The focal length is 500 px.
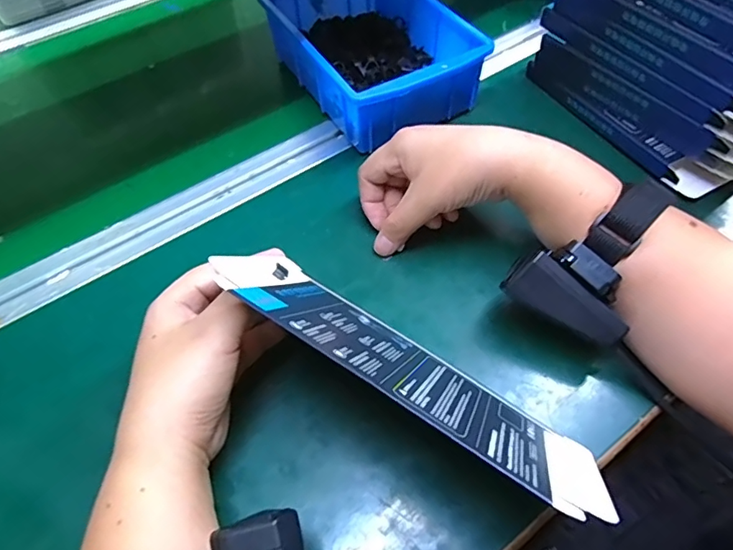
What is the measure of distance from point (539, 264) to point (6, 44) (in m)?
0.61

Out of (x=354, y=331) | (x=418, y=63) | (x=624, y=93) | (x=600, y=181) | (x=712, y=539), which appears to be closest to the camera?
(x=354, y=331)

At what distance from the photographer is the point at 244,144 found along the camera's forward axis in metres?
0.45

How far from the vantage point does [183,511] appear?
226mm

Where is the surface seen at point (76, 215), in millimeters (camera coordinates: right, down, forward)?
(-242, -50, 416)

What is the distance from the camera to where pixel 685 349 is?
11.04 inches

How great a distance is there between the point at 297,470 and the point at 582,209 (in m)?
0.23

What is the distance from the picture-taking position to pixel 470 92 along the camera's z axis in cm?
44.0

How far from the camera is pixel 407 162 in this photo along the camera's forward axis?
0.34 meters

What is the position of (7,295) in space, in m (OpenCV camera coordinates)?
(-0.262, 0.015, 0.365)

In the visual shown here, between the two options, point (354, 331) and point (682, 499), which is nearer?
point (354, 331)

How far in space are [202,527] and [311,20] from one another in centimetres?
46.1

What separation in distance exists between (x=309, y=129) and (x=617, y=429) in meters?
0.34

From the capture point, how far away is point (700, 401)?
11.30 inches

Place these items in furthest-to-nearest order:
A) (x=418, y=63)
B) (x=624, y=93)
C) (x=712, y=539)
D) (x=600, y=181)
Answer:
(x=418, y=63), (x=624, y=93), (x=712, y=539), (x=600, y=181)

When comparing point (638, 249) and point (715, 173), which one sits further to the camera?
point (715, 173)

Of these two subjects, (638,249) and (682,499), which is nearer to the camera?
(638,249)

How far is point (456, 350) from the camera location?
328mm

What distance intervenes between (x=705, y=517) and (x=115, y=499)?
15.44 inches

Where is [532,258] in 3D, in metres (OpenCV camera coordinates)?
(0.098, -0.010, 0.295)

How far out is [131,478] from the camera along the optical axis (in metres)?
0.22

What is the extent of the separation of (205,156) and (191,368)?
0.26 metres

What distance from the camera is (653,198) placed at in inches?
11.68
